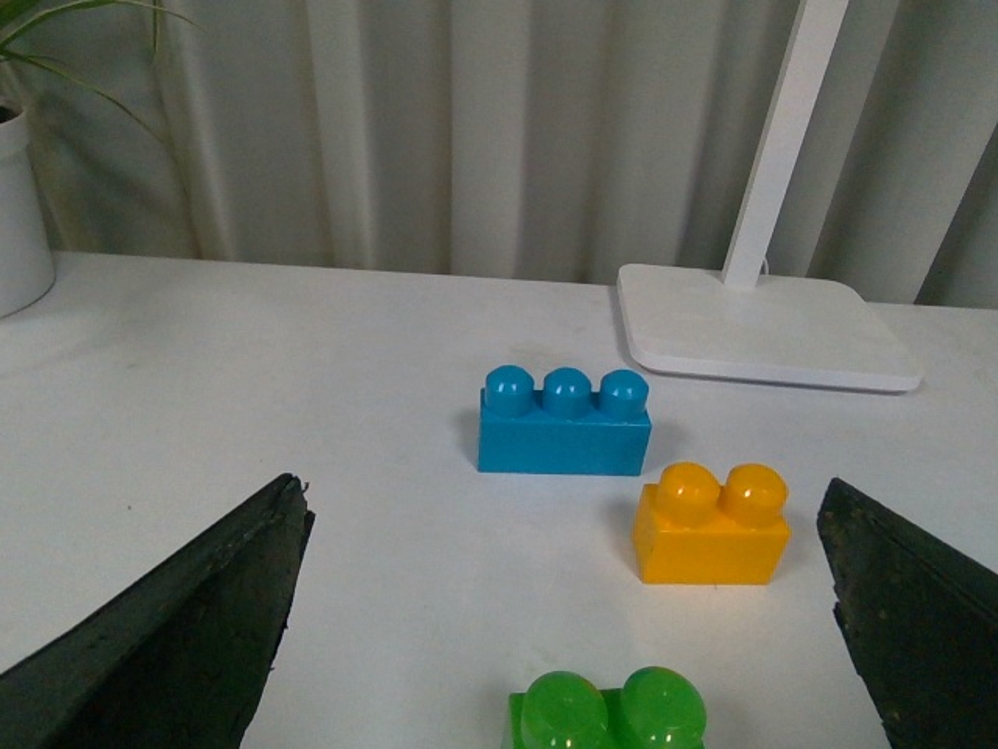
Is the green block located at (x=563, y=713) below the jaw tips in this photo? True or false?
true
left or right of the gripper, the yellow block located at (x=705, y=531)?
right
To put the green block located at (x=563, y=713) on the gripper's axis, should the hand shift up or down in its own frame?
down
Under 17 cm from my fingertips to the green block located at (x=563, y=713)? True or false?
true
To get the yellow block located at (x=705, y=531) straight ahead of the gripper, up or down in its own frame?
down
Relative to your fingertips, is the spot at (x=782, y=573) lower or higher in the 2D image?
lower
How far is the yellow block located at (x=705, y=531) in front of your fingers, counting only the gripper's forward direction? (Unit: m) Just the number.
0.132
